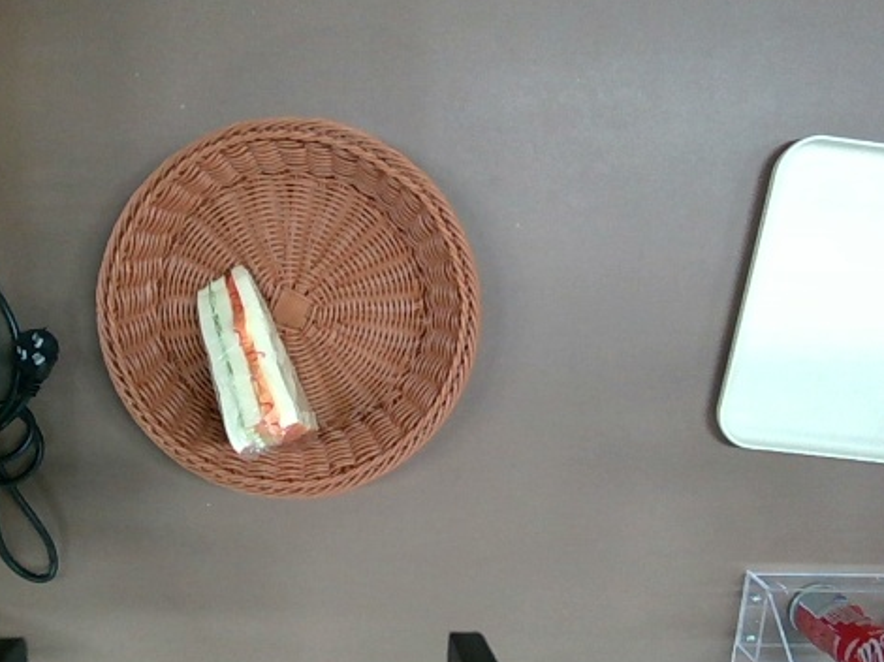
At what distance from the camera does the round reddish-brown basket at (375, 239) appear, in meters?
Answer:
0.583 m.
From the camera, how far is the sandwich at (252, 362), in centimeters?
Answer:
It's roughly 52.5 cm from the lens.
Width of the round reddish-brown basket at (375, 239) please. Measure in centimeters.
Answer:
Best guess: 29.0 cm.
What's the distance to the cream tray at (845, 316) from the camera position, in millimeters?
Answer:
Approximately 616 mm.
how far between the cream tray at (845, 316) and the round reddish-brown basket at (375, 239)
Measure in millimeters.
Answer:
Looks like 408 mm.
